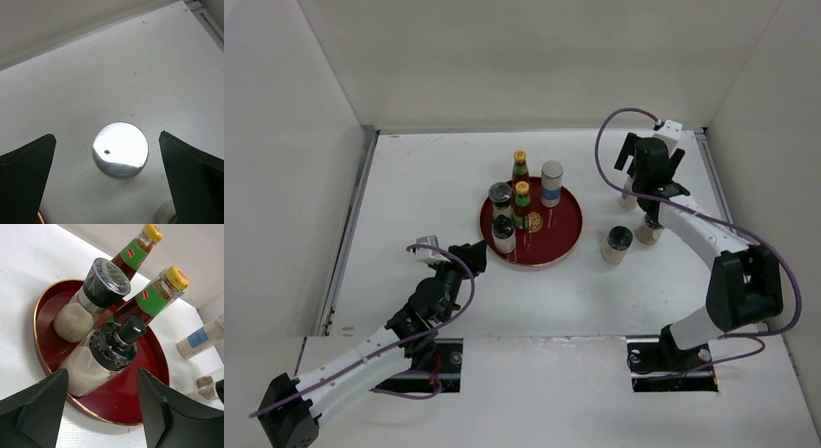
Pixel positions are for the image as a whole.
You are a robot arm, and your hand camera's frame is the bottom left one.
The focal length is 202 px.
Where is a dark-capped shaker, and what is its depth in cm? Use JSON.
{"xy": [94, 296], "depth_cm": 26.6}
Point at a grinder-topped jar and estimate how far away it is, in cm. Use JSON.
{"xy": [105, 355], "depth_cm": 22.4}
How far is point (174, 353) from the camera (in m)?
0.554
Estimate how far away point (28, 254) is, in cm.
39.1
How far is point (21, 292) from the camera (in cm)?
33.4
